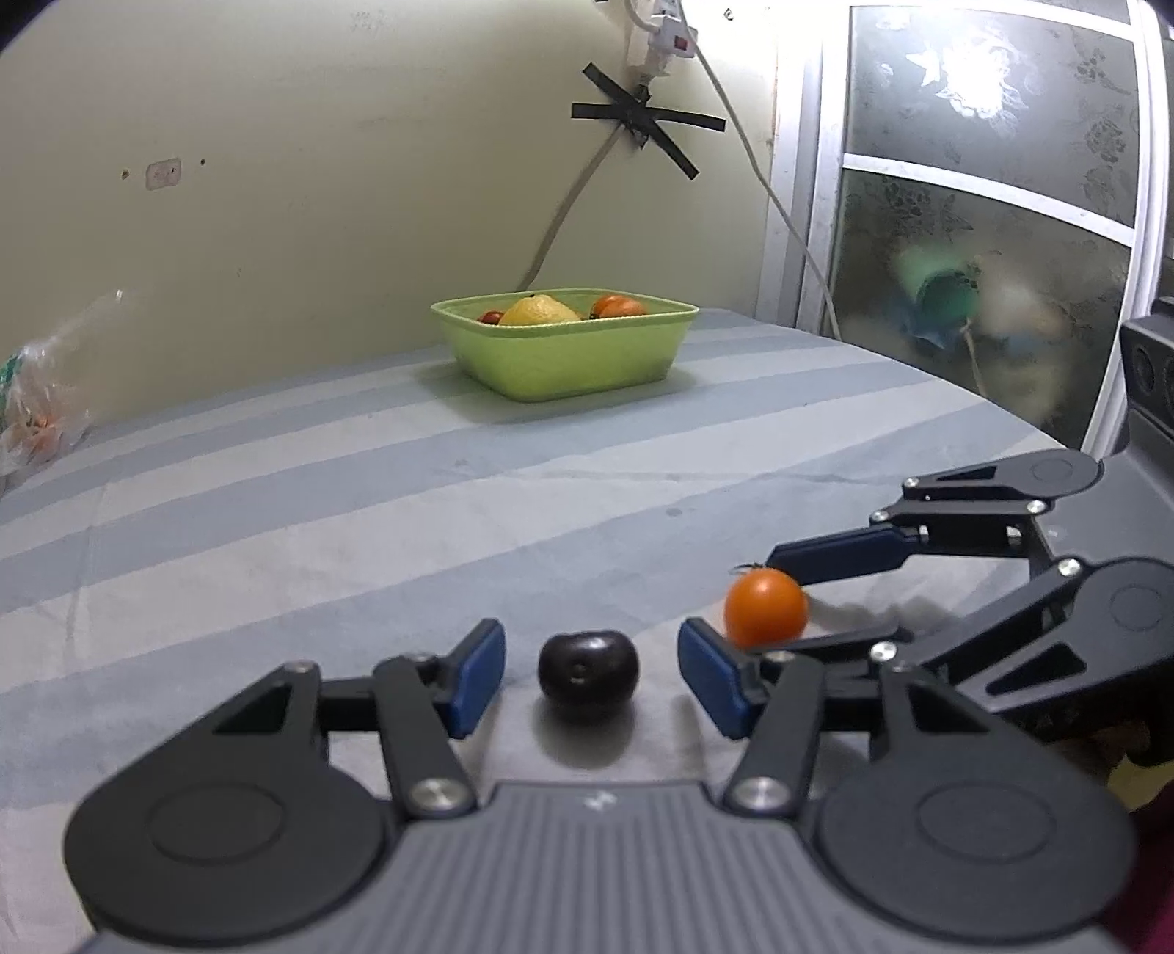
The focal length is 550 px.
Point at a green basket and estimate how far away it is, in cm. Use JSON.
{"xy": [536, 362], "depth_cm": 34.4}
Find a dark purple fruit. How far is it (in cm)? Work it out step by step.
Position in the image: (588, 674)
Opposite edges: (538, 676), (638, 676)
Span in the image = 638 − 538 = 100 px
Real span ≈ 2.8 cm
Depth = focal length × real span ÷ span in the image = 550 × 2.8 ÷ 100 = 15.4 cm
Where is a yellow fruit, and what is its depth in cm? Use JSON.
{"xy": [540, 310], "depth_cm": 36.3}
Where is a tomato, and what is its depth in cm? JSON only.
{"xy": [764, 604], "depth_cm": 17.1}
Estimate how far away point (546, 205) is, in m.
0.537
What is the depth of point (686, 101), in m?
0.550
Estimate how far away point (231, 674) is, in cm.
15.3
